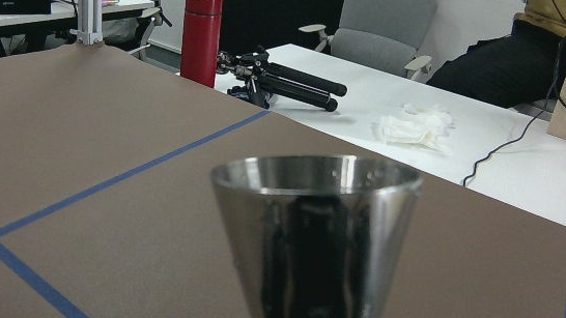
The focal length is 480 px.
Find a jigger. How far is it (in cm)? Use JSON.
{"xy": [290, 198], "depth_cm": 19.3}
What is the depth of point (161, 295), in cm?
35.3
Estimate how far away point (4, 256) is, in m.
0.37
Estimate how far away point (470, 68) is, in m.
1.29
